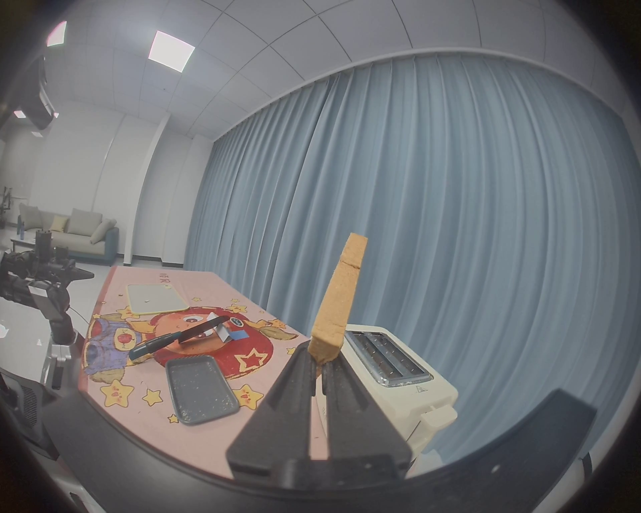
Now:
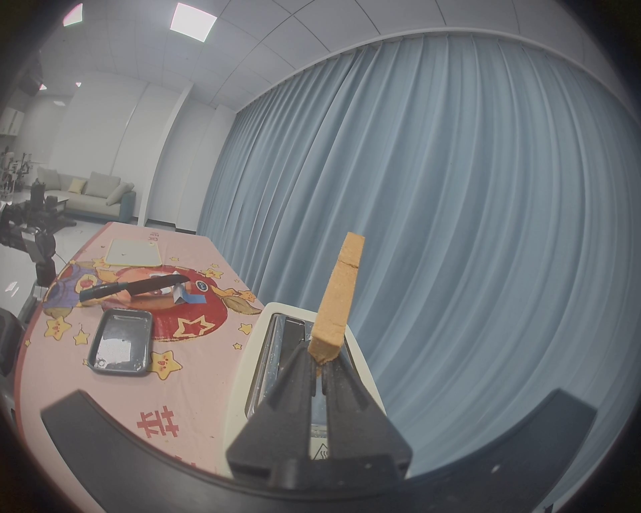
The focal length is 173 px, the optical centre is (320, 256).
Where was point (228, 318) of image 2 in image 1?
[274, 346]
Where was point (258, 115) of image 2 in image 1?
[238, 144]
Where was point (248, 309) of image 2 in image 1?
[286, 335]
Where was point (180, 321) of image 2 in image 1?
[238, 357]
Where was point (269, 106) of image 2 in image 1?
[248, 135]
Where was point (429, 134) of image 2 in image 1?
[407, 159]
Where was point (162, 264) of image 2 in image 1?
[188, 306]
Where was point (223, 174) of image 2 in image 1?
[207, 204]
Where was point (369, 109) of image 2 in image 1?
[350, 138]
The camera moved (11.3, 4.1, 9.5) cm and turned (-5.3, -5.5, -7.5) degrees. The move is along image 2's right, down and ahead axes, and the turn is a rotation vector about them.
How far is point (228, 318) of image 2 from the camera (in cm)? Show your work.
Match in image 1: (274, 346)
Lens distortion: too large to triangulate
Depth ≈ 38.6 cm
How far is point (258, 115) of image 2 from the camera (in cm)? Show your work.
Match in image 1: (238, 144)
Lens distortion: too large to triangulate
Depth ≈ 204.5 cm
